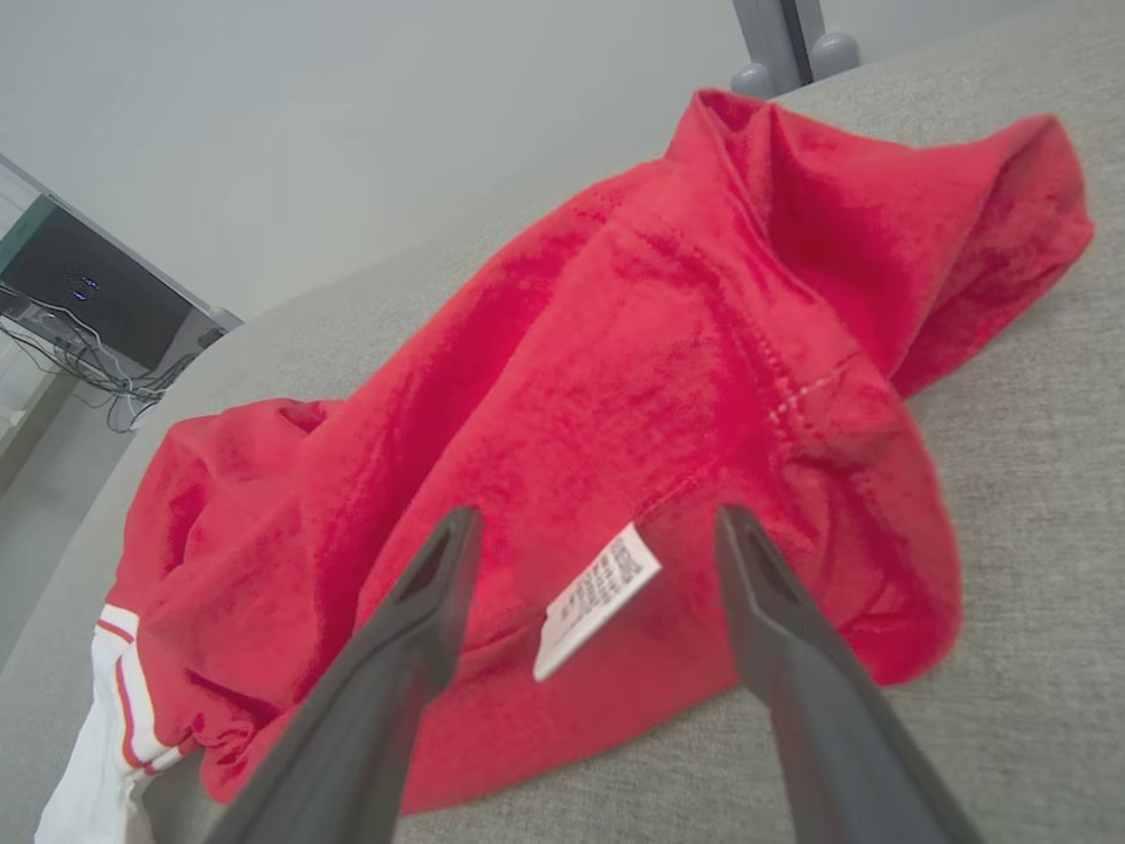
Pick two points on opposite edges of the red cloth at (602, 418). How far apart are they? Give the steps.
Actual size: about 11.5 cm
Opposite edges: (547, 215), (682, 710)
Apparent size = sqrt((682 - 547)^2 + (710 - 215)^2) = 513 px
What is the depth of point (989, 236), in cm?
11.5
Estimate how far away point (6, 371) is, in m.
2.24
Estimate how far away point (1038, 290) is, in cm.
12.7
